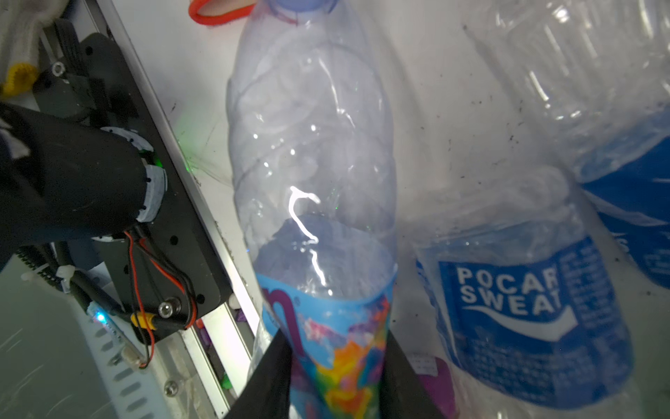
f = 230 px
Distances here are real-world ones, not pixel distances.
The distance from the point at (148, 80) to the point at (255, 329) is 18 centimeters.
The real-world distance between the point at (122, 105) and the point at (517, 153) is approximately 25 centimeters.
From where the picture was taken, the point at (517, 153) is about 13 centimeters away.
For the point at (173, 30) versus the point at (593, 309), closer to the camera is the point at (593, 309).
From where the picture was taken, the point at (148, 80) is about 17 centimeters away.
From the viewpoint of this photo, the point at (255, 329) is 16 centimeters away.
